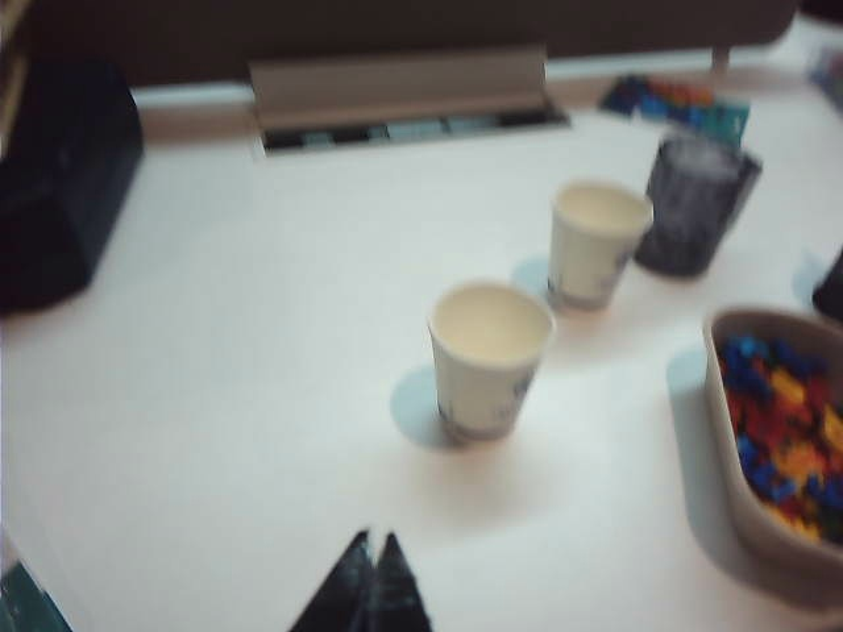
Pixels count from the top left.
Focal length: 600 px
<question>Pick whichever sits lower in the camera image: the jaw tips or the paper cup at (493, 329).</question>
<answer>the jaw tips</answer>
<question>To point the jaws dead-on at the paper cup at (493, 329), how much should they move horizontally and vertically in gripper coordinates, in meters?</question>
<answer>right by 0.05m, down by 0.12m</answer>
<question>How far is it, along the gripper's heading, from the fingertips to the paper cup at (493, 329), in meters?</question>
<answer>0.28m</answer>
